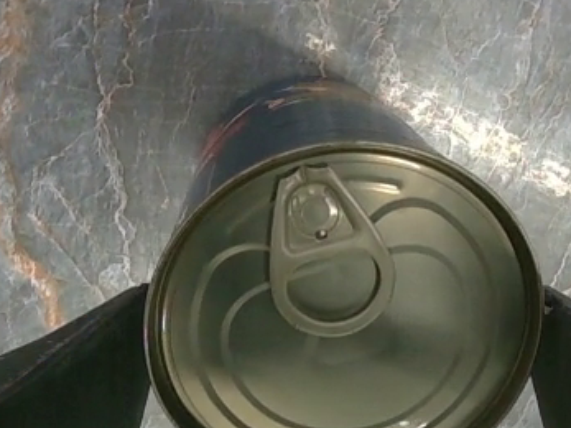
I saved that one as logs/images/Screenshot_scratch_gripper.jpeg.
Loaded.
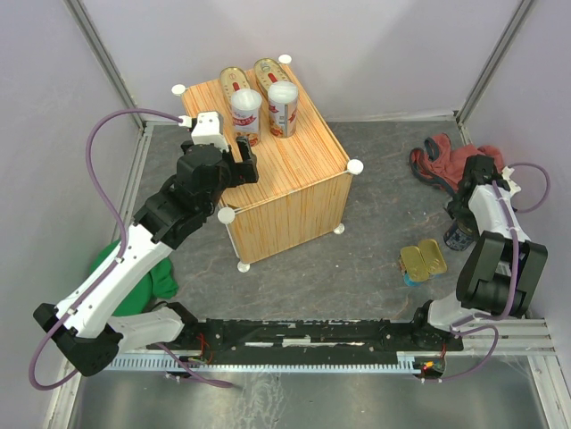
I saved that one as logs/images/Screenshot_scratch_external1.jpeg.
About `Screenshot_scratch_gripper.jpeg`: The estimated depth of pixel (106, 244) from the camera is 22.4 cm.
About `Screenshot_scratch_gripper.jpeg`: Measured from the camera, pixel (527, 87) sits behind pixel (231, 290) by 9.6 cm.
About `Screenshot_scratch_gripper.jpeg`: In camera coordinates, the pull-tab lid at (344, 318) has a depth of 11.9 cm.
